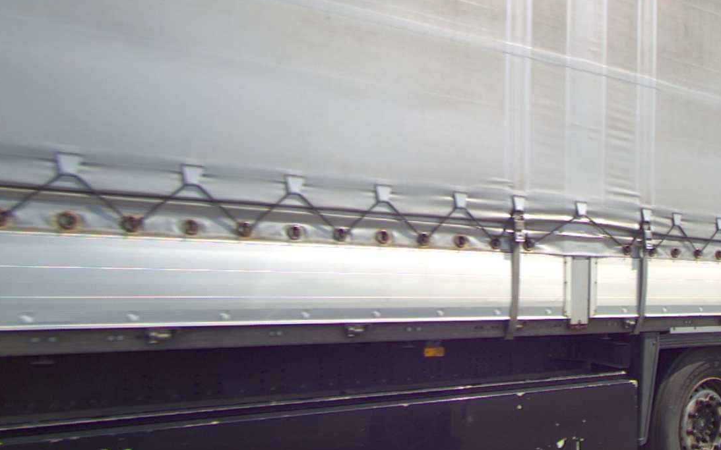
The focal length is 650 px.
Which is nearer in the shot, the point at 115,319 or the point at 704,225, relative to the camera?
the point at 115,319

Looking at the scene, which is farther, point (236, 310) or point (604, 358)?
point (604, 358)

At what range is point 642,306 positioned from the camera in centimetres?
360

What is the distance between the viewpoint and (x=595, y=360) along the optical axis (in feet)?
13.2

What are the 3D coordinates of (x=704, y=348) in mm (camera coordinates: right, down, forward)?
(2367, 814, 4161)

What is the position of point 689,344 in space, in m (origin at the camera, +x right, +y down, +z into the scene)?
(2.34, 0.82, 4.32)

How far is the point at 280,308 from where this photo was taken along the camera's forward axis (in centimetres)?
271

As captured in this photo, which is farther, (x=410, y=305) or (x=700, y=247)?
(x=700, y=247)

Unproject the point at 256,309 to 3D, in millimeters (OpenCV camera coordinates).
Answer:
(-408, 331, 2676)

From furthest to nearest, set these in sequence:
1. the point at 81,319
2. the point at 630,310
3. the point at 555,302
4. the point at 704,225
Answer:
the point at 704,225 → the point at 630,310 → the point at 555,302 → the point at 81,319

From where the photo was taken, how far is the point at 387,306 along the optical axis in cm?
290

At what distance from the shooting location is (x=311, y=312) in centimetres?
276

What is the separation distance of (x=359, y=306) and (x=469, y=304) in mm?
573

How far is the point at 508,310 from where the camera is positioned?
319cm

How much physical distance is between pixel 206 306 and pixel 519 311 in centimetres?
152

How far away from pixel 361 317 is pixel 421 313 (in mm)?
284

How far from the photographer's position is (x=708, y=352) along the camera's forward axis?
405 cm

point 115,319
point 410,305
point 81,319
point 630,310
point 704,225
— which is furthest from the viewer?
point 704,225

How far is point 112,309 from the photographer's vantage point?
102 inches

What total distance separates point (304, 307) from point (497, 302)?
1.00 meters

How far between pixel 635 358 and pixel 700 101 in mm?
1584

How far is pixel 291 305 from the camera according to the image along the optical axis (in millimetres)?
2821

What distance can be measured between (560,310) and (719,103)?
5.63ft
